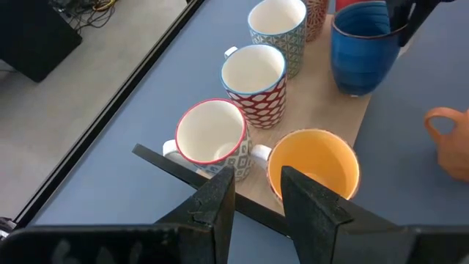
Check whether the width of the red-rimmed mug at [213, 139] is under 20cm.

yes

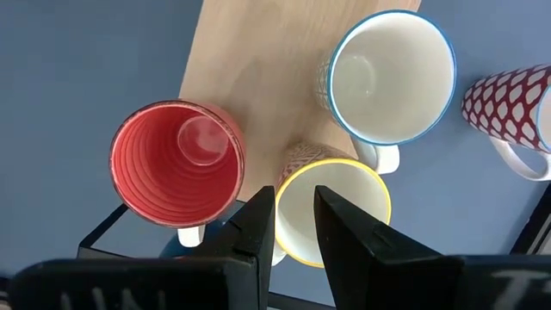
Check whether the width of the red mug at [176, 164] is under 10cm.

yes

